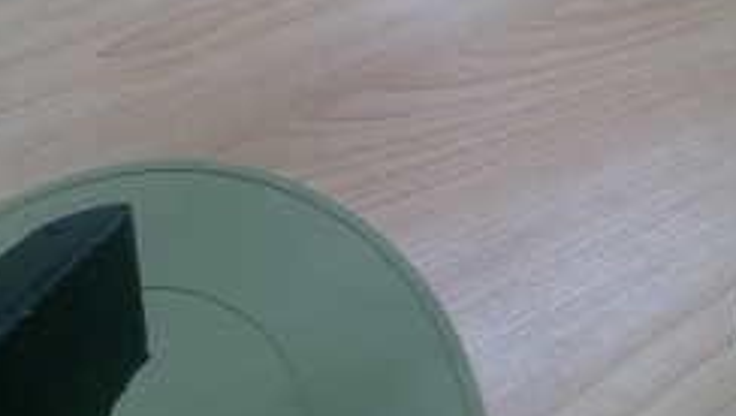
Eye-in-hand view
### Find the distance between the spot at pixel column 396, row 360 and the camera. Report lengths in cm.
Approximately 15.3 cm

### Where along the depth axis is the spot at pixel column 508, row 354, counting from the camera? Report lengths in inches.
Approximately 6.3 in

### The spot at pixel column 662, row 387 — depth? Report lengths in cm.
Approximately 15.5 cm

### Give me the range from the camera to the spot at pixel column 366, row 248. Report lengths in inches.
Approximately 6.6 in

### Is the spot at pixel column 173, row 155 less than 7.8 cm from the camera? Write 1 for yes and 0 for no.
0

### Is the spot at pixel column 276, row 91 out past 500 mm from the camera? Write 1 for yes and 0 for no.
0

